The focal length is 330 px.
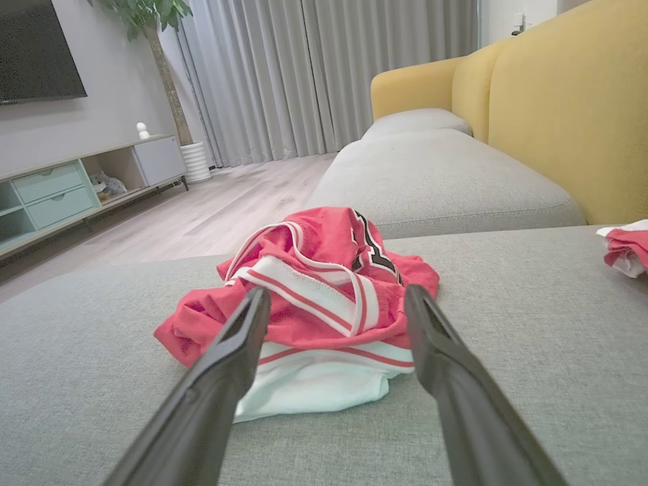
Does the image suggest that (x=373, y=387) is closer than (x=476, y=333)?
Yes

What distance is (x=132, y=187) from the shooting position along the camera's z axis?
260.7 centimetres

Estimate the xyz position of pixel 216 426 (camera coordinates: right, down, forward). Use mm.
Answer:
(-23, 39, 68)

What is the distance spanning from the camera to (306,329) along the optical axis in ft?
0.700

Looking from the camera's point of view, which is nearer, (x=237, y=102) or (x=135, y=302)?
(x=135, y=302)

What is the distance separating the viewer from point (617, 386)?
7.07 inches

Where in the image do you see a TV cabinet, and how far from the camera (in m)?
(21, 208), 1.741 m

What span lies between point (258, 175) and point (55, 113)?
58.06 inches

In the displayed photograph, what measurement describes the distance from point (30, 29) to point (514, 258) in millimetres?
2975

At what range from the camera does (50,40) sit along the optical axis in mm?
2205

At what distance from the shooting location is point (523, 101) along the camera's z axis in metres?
0.959

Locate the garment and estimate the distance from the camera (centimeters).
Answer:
(318,296), 20.2 centimeters

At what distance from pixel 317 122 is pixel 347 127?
0.321 m

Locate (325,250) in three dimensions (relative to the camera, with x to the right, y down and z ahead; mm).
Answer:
(1, 6, 237)

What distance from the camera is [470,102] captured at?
1.691m

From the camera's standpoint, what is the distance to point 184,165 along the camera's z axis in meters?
2.977

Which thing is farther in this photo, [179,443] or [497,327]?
[497,327]

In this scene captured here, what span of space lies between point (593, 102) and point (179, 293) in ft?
2.411

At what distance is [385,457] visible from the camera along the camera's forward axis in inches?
6.61
